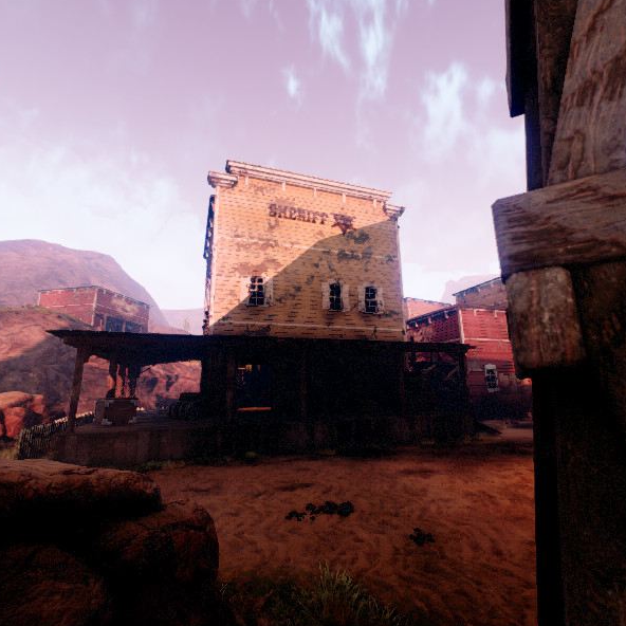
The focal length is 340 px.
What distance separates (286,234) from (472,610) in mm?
15598

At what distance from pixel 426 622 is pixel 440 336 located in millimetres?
22237

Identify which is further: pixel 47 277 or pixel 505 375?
pixel 47 277

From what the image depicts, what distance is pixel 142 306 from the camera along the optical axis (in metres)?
48.5

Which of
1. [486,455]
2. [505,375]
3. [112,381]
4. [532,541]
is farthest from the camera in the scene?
[505,375]

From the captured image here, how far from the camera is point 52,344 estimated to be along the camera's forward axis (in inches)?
922

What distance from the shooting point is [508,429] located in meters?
15.8

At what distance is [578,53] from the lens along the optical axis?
766 mm

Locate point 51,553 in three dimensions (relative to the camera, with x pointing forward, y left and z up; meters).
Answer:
(1.72, 1.34, -1.23)

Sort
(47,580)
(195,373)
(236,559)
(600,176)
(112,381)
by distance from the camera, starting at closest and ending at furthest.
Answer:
(600,176) < (47,580) < (236,559) < (112,381) < (195,373)

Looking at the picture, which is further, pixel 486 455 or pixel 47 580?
pixel 486 455

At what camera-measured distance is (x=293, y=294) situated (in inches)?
645

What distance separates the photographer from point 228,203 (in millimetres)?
16249

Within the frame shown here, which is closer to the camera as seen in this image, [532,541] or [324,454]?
[532,541]

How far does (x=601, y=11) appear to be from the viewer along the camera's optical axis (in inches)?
30.2

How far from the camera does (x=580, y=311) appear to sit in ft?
2.09

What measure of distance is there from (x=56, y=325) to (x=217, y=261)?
1746 centimetres

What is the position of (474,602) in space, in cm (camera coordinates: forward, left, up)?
(330, -157, -282)

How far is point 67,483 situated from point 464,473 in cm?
842

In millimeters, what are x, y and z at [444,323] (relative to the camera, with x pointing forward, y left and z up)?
(23431, -9112, -667)

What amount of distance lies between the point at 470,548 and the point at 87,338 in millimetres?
10171

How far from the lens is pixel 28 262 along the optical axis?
7104 cm

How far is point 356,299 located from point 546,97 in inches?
659
